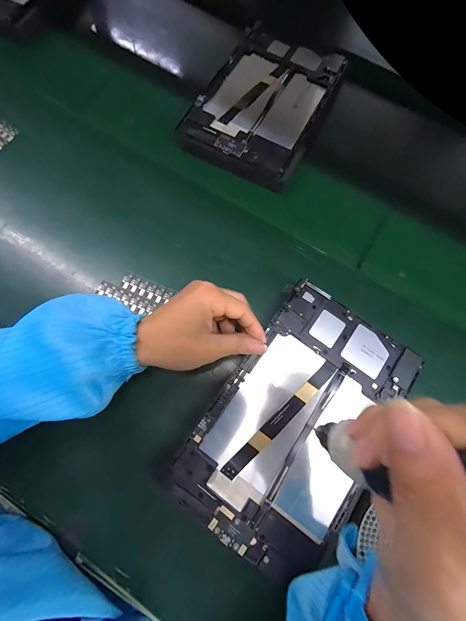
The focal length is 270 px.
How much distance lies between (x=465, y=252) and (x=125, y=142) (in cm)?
49.1

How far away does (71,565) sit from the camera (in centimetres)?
23.2

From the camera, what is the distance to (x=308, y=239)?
1.092 feet

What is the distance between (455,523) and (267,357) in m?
0.19

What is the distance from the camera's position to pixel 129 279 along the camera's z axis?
30.7cm

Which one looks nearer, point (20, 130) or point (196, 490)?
point (196, 490)

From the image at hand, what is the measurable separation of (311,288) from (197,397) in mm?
167

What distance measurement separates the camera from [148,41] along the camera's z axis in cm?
46.8

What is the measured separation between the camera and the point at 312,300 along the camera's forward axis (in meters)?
0.29

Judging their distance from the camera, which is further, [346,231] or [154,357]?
[346,231]

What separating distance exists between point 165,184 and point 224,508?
360 mm

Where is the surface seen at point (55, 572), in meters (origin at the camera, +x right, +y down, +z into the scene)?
(-0.142, 0.209, 0.216)

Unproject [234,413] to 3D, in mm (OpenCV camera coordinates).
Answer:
(2, 98, 256)

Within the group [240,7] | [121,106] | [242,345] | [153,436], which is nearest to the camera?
[242,345]

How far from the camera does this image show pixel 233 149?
338 millimetres

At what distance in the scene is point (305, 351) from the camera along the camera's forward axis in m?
0.27

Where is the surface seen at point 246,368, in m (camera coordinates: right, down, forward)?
(0.013, 0.058, 0.268)

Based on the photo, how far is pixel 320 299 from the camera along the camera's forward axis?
0.944 ft

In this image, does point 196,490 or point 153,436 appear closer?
point 196,490

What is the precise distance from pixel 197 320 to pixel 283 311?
0.10m

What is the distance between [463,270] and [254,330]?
0.29 m

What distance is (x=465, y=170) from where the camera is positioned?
742 millimetres

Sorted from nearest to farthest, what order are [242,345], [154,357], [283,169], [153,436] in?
[154,357], [242,345], [153,436], [283,169]
